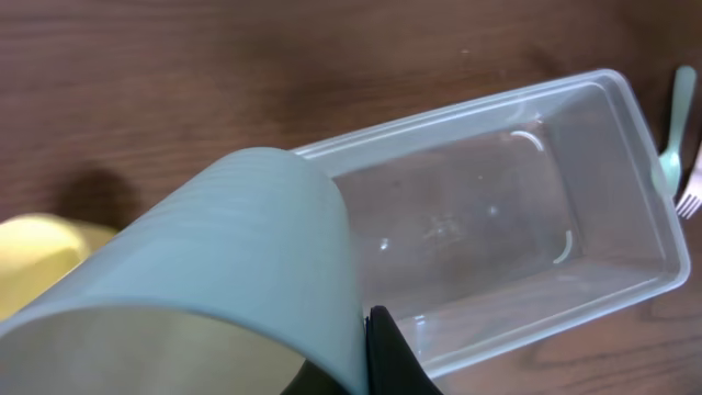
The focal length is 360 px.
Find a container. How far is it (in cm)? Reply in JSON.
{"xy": [518, 235], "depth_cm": 37.2}
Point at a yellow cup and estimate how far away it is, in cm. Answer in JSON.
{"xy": [47, 243], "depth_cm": 28.1}
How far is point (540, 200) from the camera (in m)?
0.378
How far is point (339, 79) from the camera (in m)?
0.367
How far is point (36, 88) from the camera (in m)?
0.337
